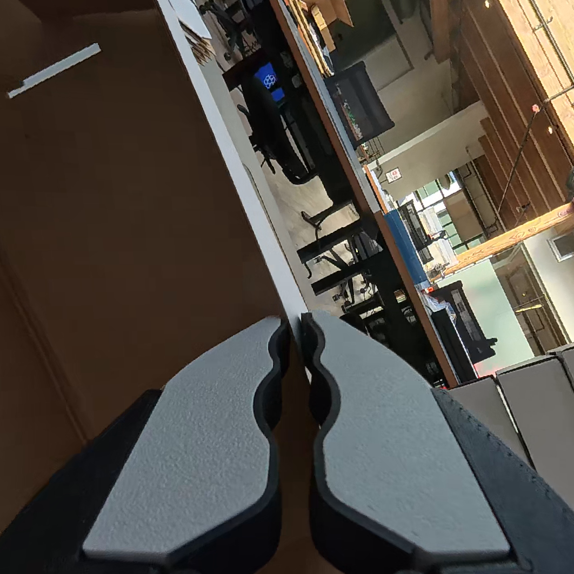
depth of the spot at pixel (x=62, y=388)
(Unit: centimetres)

17.2 centimetres

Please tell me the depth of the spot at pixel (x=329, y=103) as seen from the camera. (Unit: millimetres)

2189 millimetres

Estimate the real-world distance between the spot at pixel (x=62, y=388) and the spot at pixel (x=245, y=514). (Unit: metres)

0.136 metres

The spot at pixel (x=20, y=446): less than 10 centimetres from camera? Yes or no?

No

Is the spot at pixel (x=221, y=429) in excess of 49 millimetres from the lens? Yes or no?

Yes

